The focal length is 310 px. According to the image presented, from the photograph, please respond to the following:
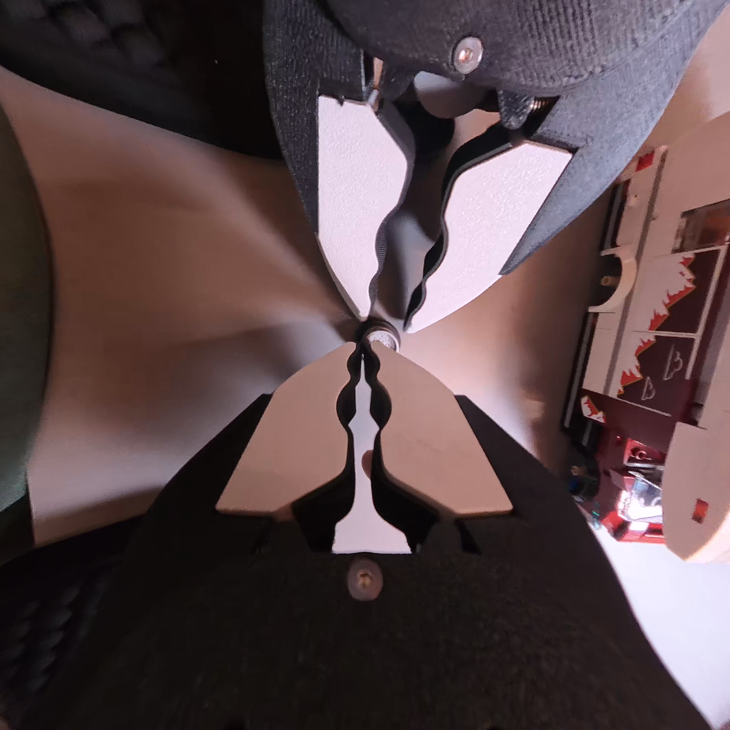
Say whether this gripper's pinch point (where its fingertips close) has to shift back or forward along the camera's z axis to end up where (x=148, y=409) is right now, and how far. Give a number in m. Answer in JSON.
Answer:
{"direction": "forward", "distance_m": 0.020}

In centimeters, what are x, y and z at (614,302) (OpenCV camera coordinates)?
(12.1, -3.0, 14.9)

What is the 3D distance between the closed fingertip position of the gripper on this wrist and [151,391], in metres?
0.116

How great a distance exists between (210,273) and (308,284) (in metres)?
0.049

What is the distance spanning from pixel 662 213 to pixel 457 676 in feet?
0.592

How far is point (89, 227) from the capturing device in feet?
0.481

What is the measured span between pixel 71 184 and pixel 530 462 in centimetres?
21.8

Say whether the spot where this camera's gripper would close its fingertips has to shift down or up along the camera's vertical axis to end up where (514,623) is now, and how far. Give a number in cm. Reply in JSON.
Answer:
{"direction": "down", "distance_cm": 4.6}

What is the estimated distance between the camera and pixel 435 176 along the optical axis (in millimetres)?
152

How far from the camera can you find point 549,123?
0.242ft

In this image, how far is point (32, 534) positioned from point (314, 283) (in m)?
0.216

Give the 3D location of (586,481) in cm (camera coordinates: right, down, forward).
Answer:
(12.3, 6.5, 17.1)

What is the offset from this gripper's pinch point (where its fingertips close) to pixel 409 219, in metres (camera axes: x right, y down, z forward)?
(0.023, -0.065, 0.011)

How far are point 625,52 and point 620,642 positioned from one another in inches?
4.14

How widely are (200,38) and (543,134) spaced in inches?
5.38

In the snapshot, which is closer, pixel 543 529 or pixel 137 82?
pixel 543 529

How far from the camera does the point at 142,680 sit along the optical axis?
4.0cm

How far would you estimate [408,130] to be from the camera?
91 mm

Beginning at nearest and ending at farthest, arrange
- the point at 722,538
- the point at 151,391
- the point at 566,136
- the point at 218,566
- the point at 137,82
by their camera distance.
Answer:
1. the point at 218,566
2. the point at 566,136
3. the point at 722,538
4. the point at 137,82
5. the point at 151,391

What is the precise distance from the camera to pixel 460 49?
6.4 centimetres

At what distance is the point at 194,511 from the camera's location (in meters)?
0.063

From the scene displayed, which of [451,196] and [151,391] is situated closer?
[451,196]

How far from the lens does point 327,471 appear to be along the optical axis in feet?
0.235

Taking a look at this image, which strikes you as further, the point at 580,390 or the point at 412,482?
the point at 580,390

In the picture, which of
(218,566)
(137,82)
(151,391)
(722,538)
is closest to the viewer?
(218,566)

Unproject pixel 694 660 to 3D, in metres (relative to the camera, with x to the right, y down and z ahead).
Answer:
(0.232, 0.208, 0.216)

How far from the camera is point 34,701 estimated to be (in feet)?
0.553
